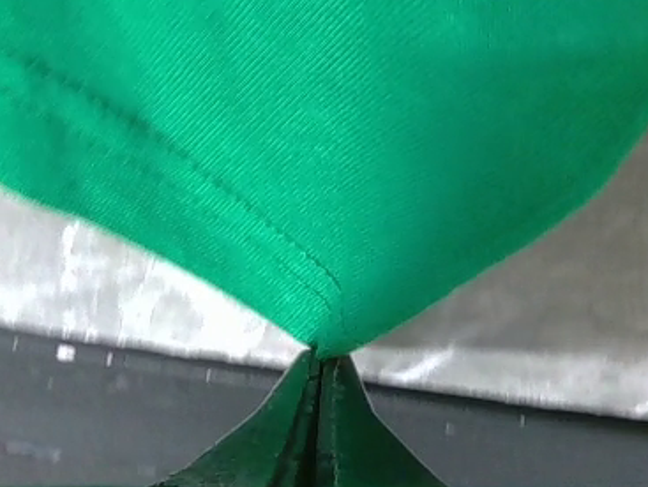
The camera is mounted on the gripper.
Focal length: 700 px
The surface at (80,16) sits 4.3 in from the camera.
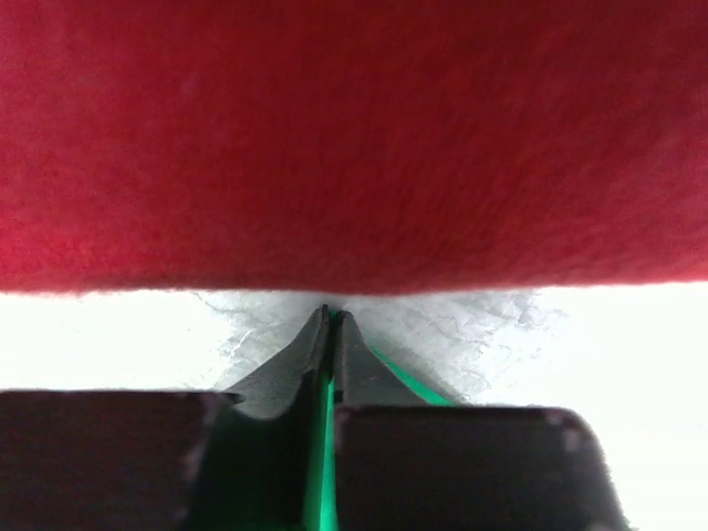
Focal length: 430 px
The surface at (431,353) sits 6.4 in from the camera.
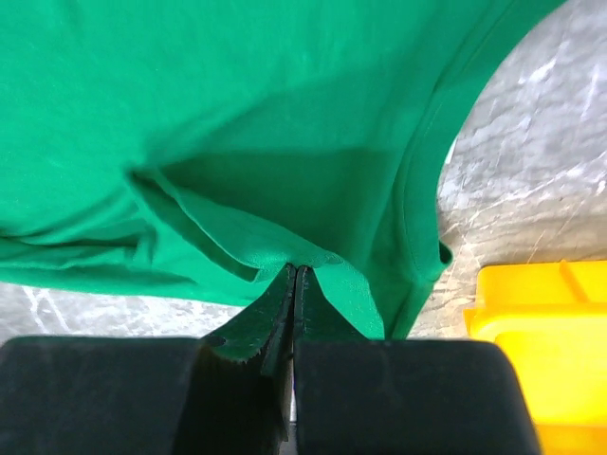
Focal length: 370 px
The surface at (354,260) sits 10.4 in from the camera.
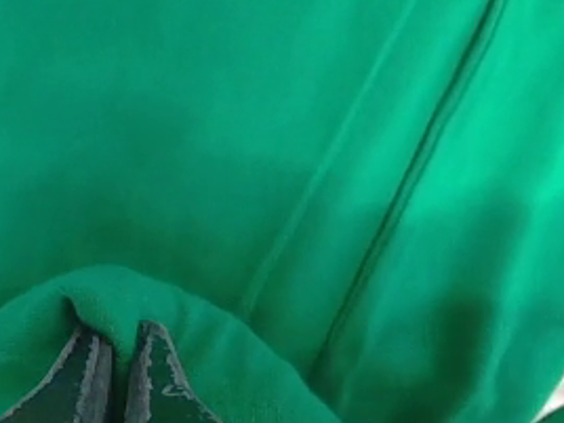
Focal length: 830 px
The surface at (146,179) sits 8.0 in from the camera.
